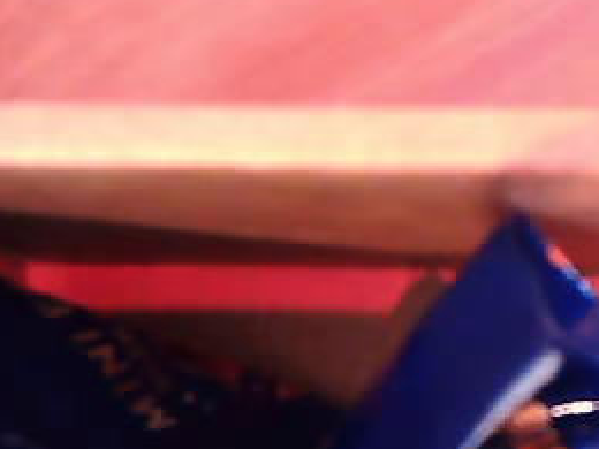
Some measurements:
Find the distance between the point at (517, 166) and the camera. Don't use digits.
eighty-three millimetres
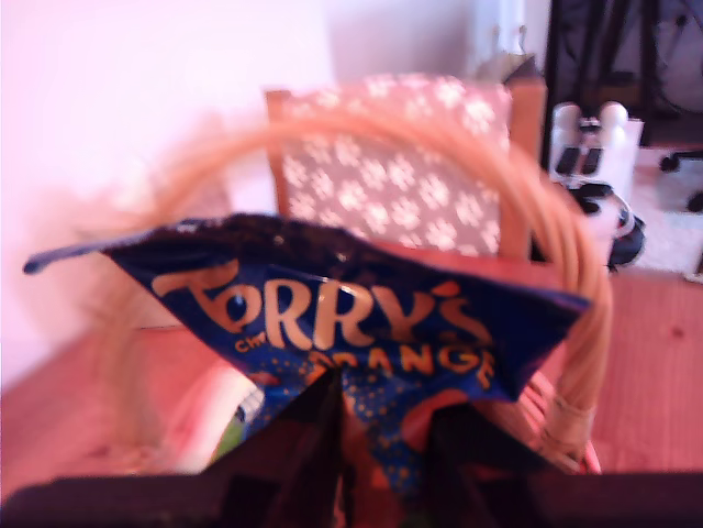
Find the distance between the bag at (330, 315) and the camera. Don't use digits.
one hundred five millimetres
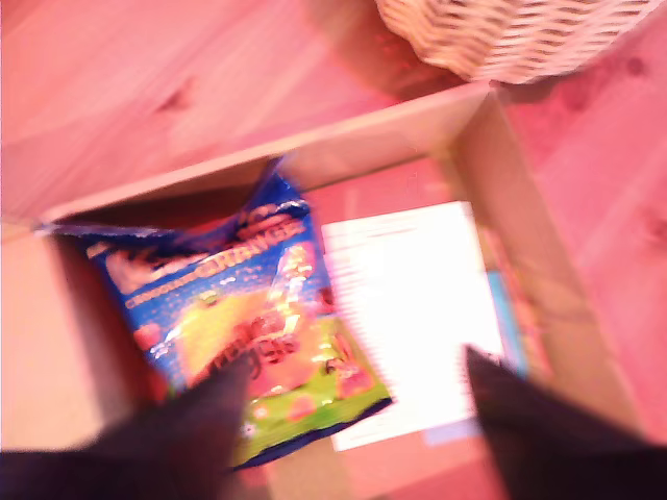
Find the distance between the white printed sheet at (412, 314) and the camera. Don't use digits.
two hundred fifty millimetres
